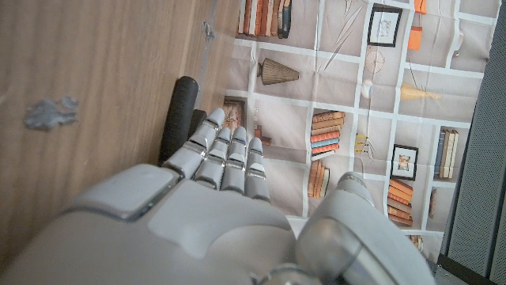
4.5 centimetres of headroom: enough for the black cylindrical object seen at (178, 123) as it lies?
Yep
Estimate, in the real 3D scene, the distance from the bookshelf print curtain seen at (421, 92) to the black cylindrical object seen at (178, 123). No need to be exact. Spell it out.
Seventy-six centimetres
